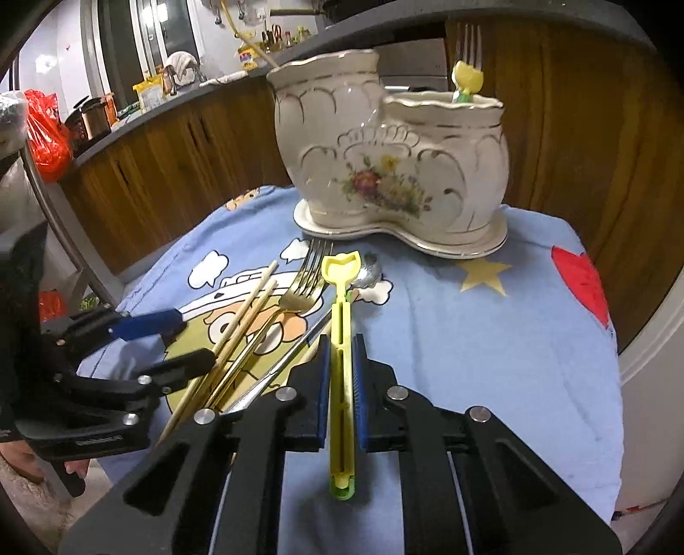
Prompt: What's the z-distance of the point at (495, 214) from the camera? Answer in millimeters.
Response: 179 mm

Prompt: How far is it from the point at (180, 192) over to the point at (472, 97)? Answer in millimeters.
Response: 1335 mm

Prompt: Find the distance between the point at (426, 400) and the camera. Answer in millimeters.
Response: 74 mm

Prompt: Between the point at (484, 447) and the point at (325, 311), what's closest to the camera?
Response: the point at (484, 447)

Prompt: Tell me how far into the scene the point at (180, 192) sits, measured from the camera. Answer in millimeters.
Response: 1091 mm

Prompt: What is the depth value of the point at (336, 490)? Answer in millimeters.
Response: 79 mm

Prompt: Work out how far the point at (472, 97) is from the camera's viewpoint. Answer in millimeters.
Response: 137 mm

